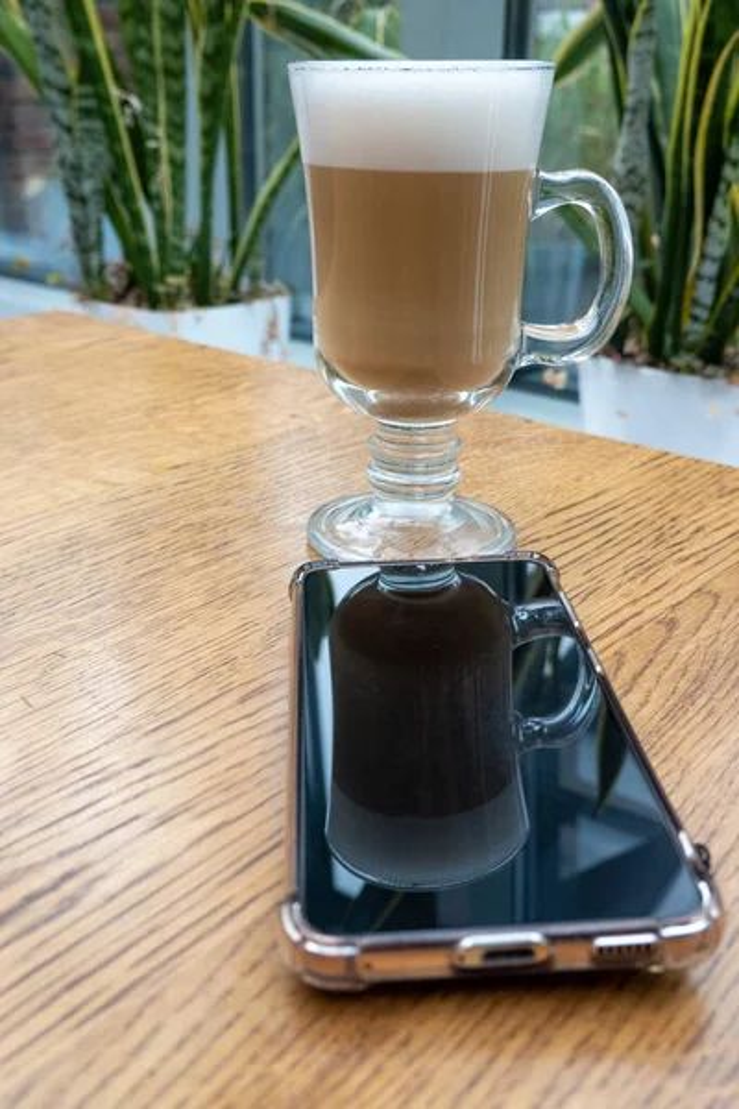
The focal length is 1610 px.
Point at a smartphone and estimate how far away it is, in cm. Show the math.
Location: (470, 786)
Edge pixels: (311, 564), (603, 967)
Apparent size = √((603 − 311)² + (967 − 564)²) = 498 px
Physical size ≈ 10.5 cm
Depth = focal length × physical size / apparent size = 1610 × 10.5 / 498 = 33.9 cm
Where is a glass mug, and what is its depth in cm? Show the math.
Location: (433, 276)
Edge pixels: (422, 557), (444, 65)
Apparent size = √((444 − 422)² + (557 − 65)²) = 492 px
Physical size ≈ 13.9 cm
Depth = focal length × physical size / apparent size = 1610 × 13.9 / 492 = 45.5 cm
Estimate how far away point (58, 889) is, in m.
0.333
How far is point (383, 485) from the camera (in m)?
0.478
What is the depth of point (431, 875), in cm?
32.0
